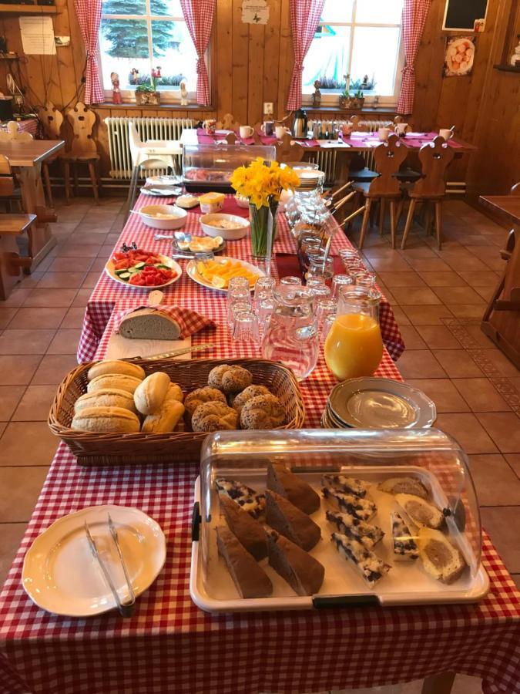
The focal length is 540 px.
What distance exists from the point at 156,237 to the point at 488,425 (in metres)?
1.76

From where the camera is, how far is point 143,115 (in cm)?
564

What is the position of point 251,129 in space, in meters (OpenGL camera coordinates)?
(-0.07, 1.89, -4.75)

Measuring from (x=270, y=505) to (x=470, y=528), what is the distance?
0.35 metres

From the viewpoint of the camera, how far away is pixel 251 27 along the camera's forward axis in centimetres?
532

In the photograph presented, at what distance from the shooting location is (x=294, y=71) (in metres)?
5.45

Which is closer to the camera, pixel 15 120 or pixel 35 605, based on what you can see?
pixel 35 605

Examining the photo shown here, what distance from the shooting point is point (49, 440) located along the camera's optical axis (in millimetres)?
2318

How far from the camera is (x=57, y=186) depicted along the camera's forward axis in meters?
5.84

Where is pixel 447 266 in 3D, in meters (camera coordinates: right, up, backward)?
(1.52, 0.65, -4.39)

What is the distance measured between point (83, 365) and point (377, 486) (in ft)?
2.30

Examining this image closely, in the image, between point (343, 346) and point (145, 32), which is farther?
point (145, 32)

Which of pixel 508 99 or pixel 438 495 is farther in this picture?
pixel 508 99

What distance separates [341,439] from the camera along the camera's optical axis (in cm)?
105

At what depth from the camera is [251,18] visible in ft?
17.3

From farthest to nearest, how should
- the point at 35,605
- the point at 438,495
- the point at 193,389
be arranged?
1. the point at 193,389
2. the point at 438,495
3. the point at 35,605

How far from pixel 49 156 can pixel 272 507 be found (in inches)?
158

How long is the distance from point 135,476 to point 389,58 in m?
5.95

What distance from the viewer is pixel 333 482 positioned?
102 cm

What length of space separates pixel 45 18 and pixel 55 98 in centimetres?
69

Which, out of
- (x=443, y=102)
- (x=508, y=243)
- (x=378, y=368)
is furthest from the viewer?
(x=443, y=102)

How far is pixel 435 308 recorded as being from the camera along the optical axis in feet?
12.1

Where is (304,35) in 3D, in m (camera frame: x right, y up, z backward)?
(0.44, 3.07, -5.35)
